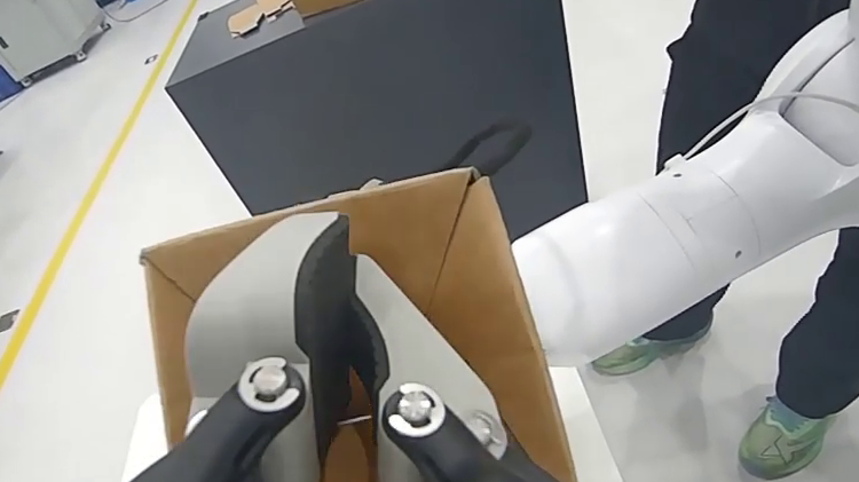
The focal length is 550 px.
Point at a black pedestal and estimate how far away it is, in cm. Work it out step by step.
Location: (300, 109)
Edge pixels: (231, 184), (564, 34)
Apparent span = √((564 − 231)² + (184 − 34)²) = 365 px
Physical span ≈ 70.3 cm
Distance = focal length × physical span ÷ apparent span = 550 × 70.3 ÷ 365 = 105.9 cm
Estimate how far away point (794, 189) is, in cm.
30.4
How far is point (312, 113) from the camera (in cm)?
105.7
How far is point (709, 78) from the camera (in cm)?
63.6
